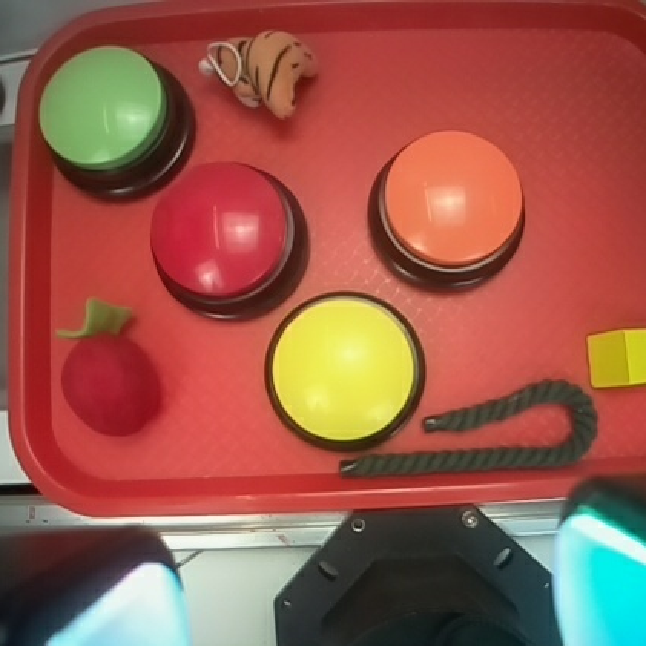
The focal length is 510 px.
If you pull the plush strawberry located at (109, 378) toward the centre of the photo, on which side of it are you, left or right?
Right
From the camera's view, which side of the green button located at (103, 108) faces away from the small striped tiger toy located at (263, 69), right or left, so a sideways reach there won't hit the small striped tiger toy located at (263, 69)?
Left
Which horizontal direction in the camera image points from the yellow block located at (642, 355) toward the yellow button located at (347, 364): left or right?
Left
From which side should air be blown at the plush strawberry located at (109, 378) to move it toward the photo's middle, left or right?
Left
Cropping slivers off the image's lower edge, which object is lost sooner, the green button located at (103, 108) or the yellow button located at (347, 364)?
The yellow button
From the camera's angle, does the orange button located at (450, 203) head right if it's pushed at the yellow block located at (642, 355)?
Yes
